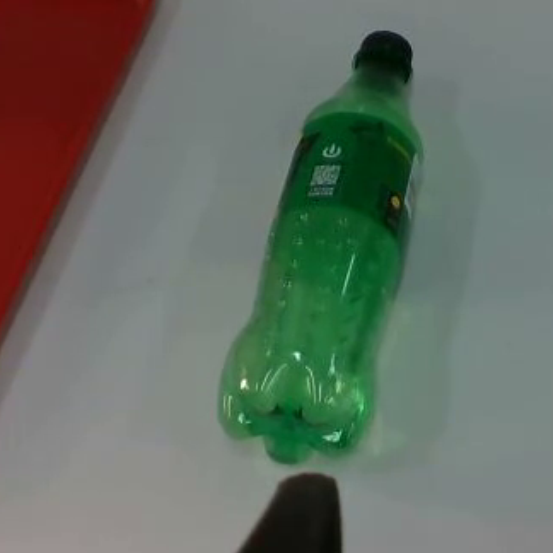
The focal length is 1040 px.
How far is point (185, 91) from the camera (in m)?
0.591
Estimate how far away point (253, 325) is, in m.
0.436
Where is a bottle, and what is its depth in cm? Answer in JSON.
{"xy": [297, 390], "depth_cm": 40.9}
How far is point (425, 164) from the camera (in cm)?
55.0
